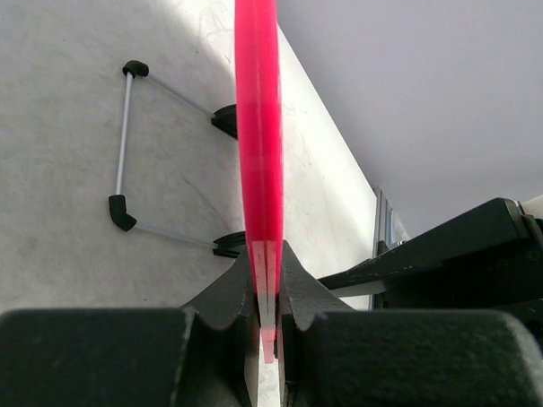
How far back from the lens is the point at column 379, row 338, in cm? 3.2cm
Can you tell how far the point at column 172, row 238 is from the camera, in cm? 27.7cm
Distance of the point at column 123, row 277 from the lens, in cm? 23.0cm
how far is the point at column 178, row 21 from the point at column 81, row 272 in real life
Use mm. 313mm
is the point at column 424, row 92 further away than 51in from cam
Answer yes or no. no
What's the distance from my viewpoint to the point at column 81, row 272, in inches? 8.2in
